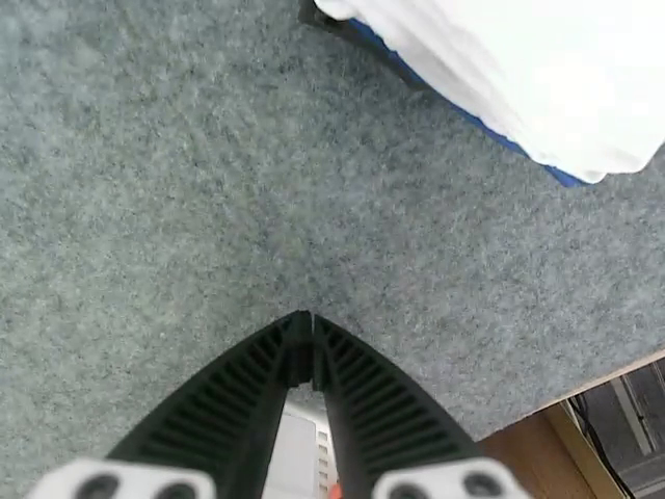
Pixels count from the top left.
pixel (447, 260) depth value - 8.9 in
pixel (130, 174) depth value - 8.3 in
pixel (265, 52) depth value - 7.6 in
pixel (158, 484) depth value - 2.8 in
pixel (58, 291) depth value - 9.1 in
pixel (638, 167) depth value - 5.0 in
